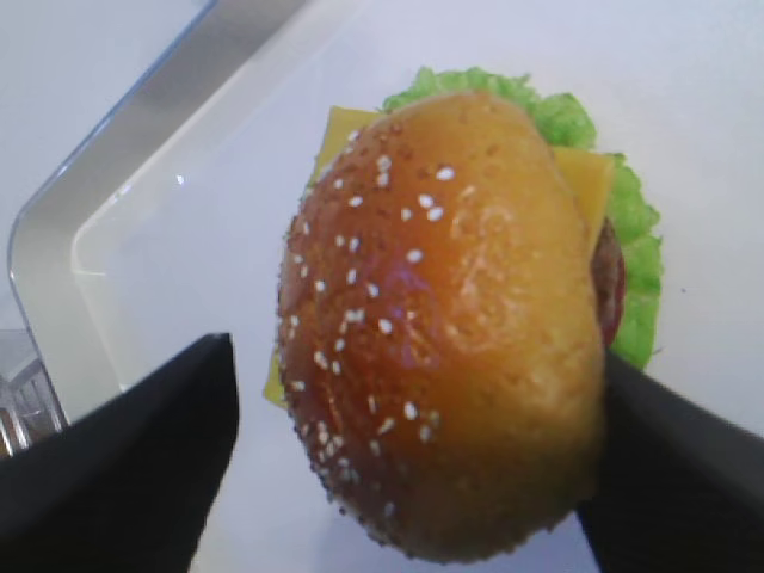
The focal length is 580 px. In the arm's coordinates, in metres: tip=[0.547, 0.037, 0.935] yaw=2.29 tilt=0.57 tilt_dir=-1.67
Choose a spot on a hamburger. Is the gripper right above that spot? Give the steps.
Hamburger: pixel (448, 315)
Going straight down, the gripper lands at: (388, 394)
Error right in the image ~ 0.022 m
Error up in the image ~ 0.019 m
Image right, in the arm's axes = (cos(yaw), sin(yaw)) = (cos(2.29), sin(2.29)) = (-0.659, 0.752)
Image up, in the arm's axes = (-sin(yaw), cos(yaw)) = (-0.752, -0.659)
Move = error right * image right + error up * image up = 0.022 * (-0.659, 0.752) + 0.019 * (-0.752, -0.659) = (-0.029, 0.004) m
Goal = tip + move = (0.547, 0.037) + (-0.029, 0.004) = (0.518, 0.041) m
Distance to move = sqrt((-0.029)**2 + 0.004**2) = 0.029 m
Lined up (within 0.02 m)? 0.029 >= 0.02, so no
